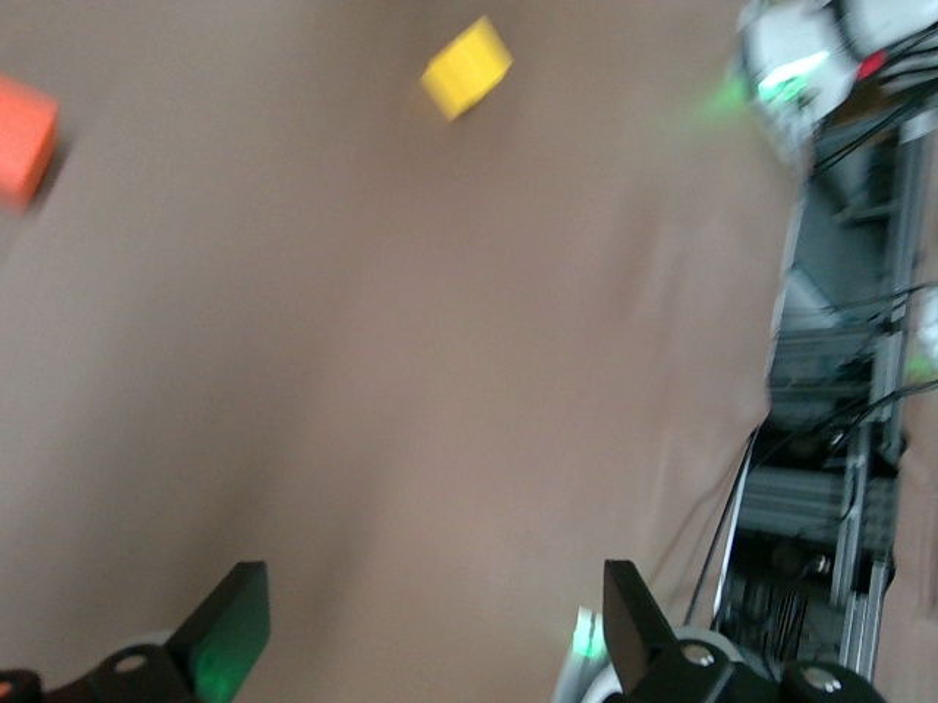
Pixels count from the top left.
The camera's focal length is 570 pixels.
Input: How far does the hand need to go straight ahead to be even with the orange block (mm)? No need to be exact.
Output: 178
Input: Looking through the wrist camera, do I go up or down to face the orange block head-on?
Output: up
Input: Based on this wrist cam shot, is the orange block left of where the TCP is now? Yes or no?
Output: Yes.
